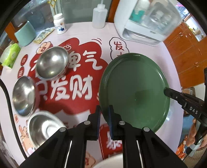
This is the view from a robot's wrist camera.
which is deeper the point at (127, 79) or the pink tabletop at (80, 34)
I think the pink tabletop at (80, 34).
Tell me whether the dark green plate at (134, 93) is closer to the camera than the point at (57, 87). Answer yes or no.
yes
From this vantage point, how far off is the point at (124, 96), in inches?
5.6 inches, roughly.
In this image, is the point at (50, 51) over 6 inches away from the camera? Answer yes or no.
yes
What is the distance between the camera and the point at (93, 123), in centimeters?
The point at (93, 123) sits about 8.2 centimeters away.
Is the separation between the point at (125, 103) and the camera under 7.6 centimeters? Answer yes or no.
no
